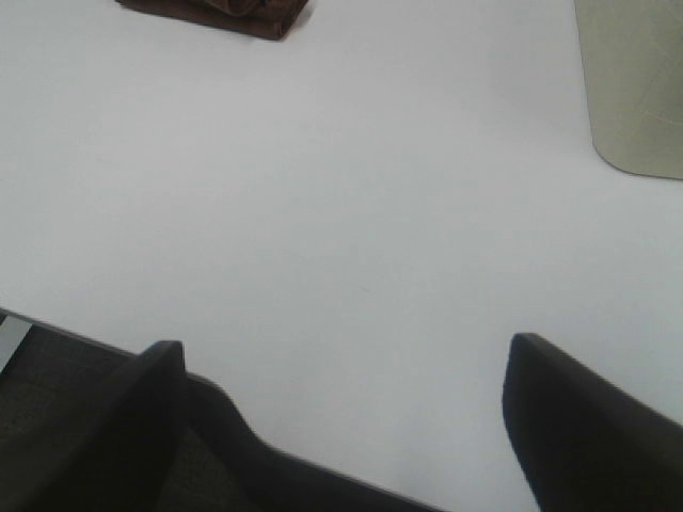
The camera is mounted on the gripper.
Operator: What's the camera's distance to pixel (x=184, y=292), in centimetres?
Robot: ~37.1 centimetres
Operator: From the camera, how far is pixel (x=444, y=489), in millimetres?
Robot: ~310 millimetres
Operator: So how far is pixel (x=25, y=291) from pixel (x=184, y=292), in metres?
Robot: ~0.107 metres
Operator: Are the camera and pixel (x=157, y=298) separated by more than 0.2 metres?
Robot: yes
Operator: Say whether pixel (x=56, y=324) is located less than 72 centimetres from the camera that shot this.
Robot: yes
